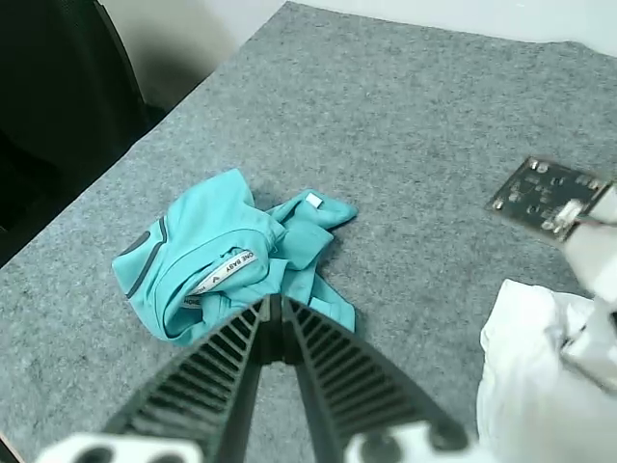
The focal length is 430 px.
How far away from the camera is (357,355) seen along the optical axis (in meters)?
0.10

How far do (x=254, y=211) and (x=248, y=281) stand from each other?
5.7cm

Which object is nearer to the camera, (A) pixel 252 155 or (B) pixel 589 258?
(B) pixel 589 258

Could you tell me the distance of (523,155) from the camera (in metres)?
0.39

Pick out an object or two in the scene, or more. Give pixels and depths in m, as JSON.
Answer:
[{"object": "white shirt", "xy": [530, 386], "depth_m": 0.265}, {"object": "crumpled teal shirt", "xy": [222, 256], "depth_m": 0.327}]

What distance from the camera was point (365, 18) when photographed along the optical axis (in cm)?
55.6

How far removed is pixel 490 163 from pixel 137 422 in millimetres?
378

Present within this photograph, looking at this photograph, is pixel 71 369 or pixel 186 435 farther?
pixel 71 369

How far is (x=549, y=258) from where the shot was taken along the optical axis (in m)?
0.33

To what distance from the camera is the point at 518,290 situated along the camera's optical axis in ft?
1.00

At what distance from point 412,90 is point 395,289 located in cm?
23.7

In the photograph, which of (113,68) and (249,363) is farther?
(113,68)

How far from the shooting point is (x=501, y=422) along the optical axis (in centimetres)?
27.0

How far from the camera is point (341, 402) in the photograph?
87mm

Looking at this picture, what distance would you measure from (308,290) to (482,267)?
0.441ft

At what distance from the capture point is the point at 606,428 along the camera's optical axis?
24.9 cm

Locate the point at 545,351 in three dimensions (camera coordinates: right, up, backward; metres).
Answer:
(0.148, -0.074, -0.271)

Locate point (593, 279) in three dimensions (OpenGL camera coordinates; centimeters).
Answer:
(11.7, -1.9, -17.8)
